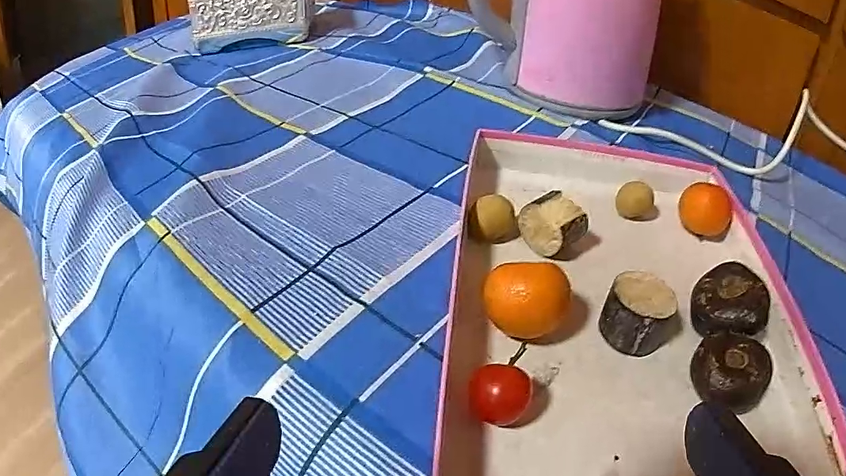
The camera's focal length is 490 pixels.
Would a person facing the camera need to reach to their left to get the silver tissue box at [250, 7]?
no

Someone mistakenly called the bigger of these two the smaller one. Which did they call smaller, the silver tissue box at [250, 7] or the red tomato at [500, 395]?
the silver tissue box

If one arm comes in from the left edge of the photo and another from the right, which arm is farther from the silver tissue box at [250, 7], left or right?
right

